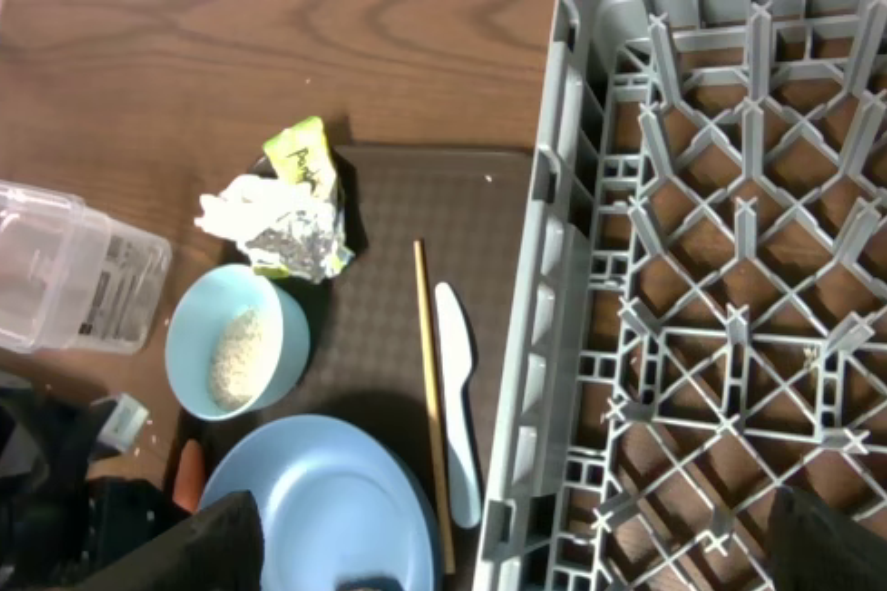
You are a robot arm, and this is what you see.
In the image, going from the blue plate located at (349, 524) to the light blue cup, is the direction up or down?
up
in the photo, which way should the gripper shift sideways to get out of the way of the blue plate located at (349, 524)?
right
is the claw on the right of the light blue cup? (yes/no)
yes
